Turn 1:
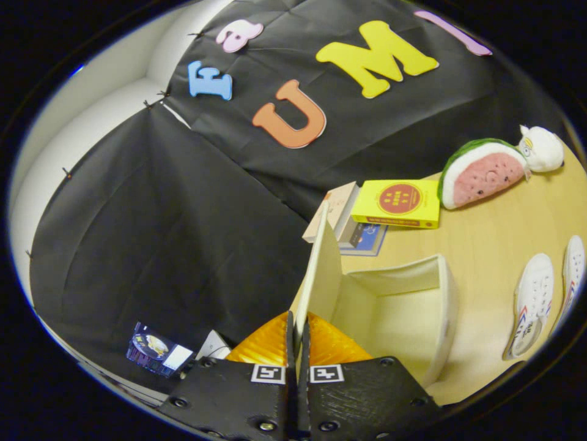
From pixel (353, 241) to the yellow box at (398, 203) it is 0.207 metres.
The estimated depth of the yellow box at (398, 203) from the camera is 0.527 metres.
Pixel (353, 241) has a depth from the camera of 0.625 metres.
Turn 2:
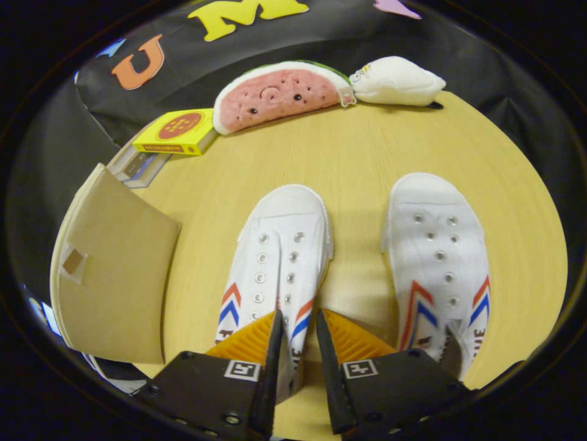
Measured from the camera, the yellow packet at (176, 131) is 0.388 metres away.
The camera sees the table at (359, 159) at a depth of 0.245 metres.
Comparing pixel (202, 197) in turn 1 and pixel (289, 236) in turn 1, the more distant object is pixel (289, 236) in turn 1.
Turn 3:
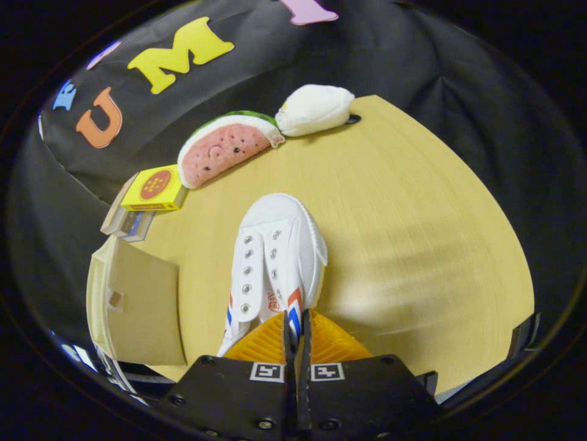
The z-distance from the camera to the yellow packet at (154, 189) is 0.465 metres.
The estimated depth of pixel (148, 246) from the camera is 0.404 metres.
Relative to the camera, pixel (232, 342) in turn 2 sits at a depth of 0.093 metres.
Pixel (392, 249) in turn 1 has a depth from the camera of 0.531 metres.
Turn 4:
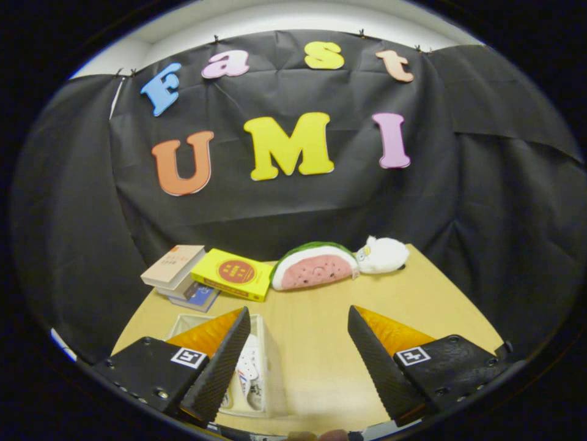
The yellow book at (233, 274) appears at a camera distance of 0.597 metres.
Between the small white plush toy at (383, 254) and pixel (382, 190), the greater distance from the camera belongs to pixel (382, 190).
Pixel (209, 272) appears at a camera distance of 0.578 metres.
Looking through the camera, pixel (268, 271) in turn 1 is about 1.066 metres away.
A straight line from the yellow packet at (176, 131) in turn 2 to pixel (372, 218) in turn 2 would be 0.504 metres long.
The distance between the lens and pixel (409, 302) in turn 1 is 0.338 metres.
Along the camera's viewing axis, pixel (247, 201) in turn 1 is 1.064 metres out.
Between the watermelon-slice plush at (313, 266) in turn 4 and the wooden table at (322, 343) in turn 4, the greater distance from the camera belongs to the watermelon-slice plush.
